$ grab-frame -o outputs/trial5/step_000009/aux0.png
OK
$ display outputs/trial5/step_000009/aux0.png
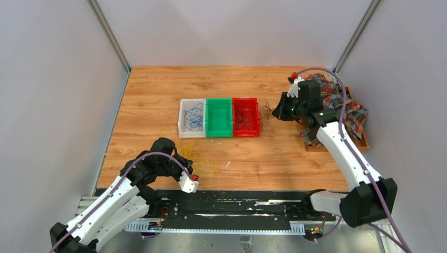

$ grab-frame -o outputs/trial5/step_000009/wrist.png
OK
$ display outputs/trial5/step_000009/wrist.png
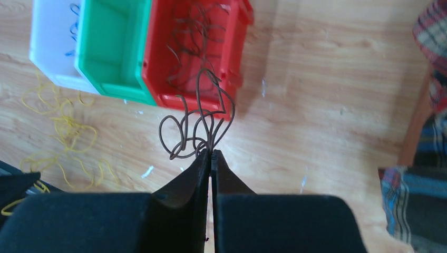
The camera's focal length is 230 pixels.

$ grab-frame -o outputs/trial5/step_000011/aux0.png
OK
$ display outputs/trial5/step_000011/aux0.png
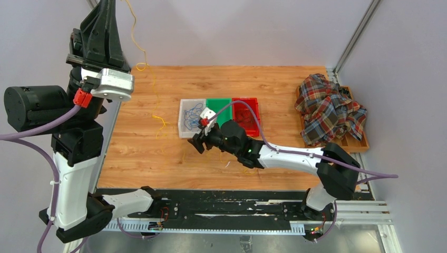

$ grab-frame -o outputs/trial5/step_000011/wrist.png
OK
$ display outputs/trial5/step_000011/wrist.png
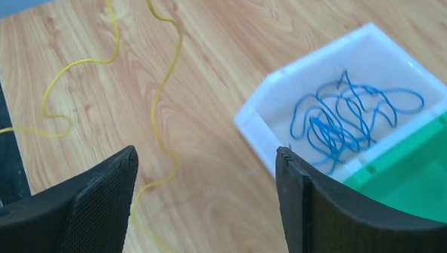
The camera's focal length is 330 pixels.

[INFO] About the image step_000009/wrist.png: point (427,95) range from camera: 24.1 centimeters
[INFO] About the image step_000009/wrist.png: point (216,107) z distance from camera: 30.6 centimeters
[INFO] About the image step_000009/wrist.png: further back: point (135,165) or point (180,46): point (135,165)
